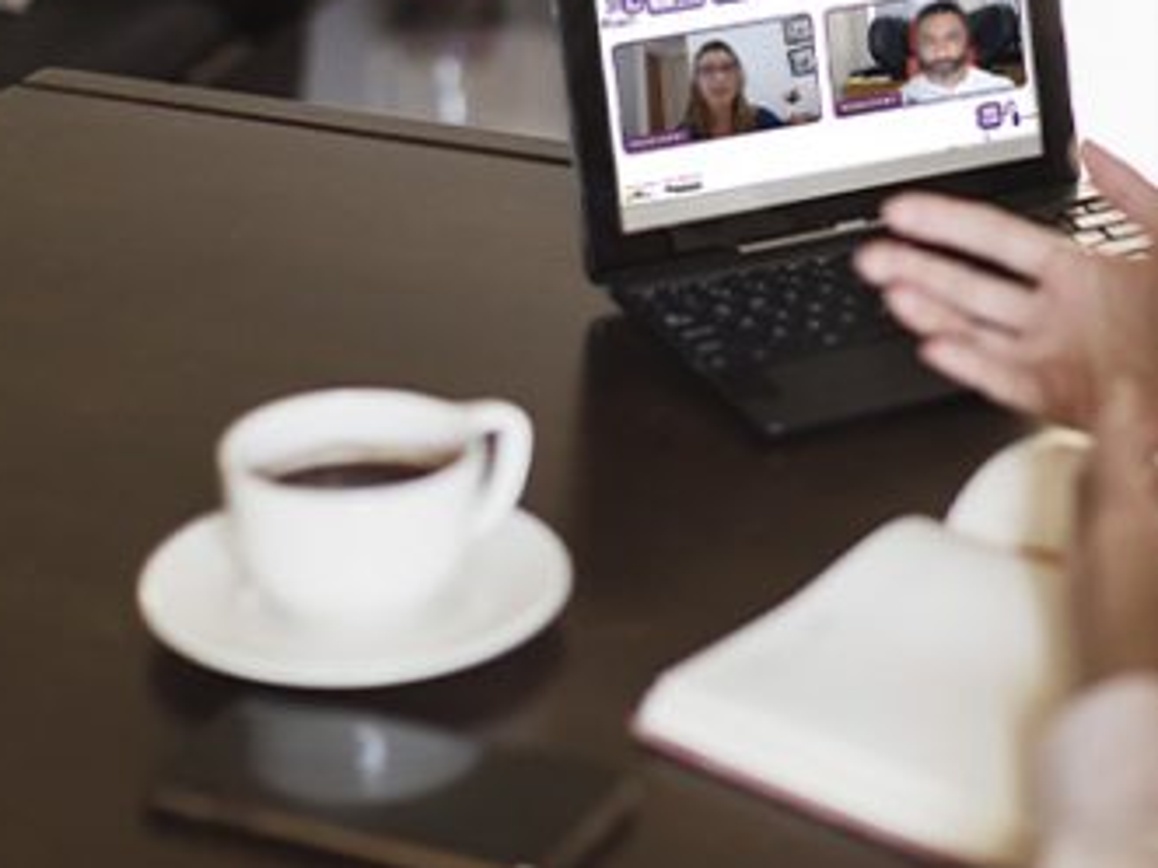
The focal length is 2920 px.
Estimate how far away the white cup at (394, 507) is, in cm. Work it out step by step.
Endpoints: (216, 467), (531, 467)
Actual span ≈ 11.2 cm
Apparent span = 531 - 216 = 315 px
Depth = focal length · actual span / apparent span = 2920 · 11.2 / 315 = 103.8 cm
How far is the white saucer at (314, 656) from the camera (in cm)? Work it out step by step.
Endpoints: (135, 602), (572, 596)
Actual span ≈ 15.7 cm
Apparent span = √((572 - 135)² + (602 - 596)²) = 437 px
Depth = focal length · actual span / apparent span = 2920 · 15.7 / 437 = 104.9 cm
